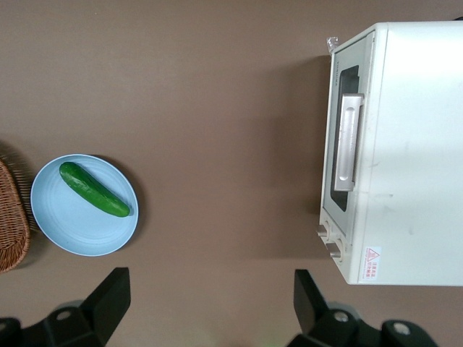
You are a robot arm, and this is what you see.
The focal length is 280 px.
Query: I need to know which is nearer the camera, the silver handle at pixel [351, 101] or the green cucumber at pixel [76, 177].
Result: The silver handle is the nearer one.
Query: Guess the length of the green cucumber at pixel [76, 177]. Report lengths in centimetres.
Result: That's around 15.7 centimetres.
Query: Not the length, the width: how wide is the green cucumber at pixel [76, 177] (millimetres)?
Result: 41 millimetres
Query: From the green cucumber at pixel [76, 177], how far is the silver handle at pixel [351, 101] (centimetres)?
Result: roughly 51.0 centimetres
